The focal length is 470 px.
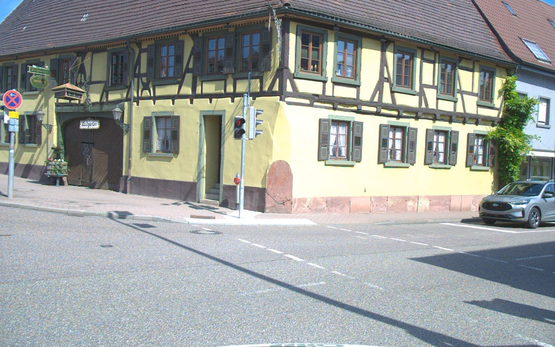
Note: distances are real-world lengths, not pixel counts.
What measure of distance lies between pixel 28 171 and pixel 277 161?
1516 centimetres

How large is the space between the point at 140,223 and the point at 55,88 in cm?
1320

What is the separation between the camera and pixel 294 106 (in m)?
16.0

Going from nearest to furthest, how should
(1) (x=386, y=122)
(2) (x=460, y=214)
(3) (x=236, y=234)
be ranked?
1. (3) (x=236, y=234)
2. (1) (x=386, y=122)
3. (2) (x=460, y=214)

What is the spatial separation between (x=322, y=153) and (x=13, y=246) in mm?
10496

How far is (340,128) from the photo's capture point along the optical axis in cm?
1654

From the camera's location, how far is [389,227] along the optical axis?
14.2m

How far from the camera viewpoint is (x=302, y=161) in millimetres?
15883

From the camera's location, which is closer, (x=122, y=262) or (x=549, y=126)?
(x=122, y=262)

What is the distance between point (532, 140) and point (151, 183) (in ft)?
55.5

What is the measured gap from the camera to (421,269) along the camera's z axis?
7.63m

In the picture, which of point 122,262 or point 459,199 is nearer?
point 122,262

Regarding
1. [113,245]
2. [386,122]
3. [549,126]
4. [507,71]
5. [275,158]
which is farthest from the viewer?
[549,126]

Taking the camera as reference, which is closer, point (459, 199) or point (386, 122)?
point (386, 122)

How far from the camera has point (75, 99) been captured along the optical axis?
20477 millimetres

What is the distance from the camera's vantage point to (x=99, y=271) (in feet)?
20.9

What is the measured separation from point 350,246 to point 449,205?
11.3 metres

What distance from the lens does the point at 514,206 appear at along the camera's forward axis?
1687 cm

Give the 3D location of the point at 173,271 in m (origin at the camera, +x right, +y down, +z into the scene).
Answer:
(-1.55, 1.38, 6.67)

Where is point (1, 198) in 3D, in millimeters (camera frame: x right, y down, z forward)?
(-8994, 857, 14951)

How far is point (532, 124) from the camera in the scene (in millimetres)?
21522

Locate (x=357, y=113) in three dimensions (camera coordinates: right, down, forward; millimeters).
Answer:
(2755, -1987, 17086)

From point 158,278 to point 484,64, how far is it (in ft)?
59.7
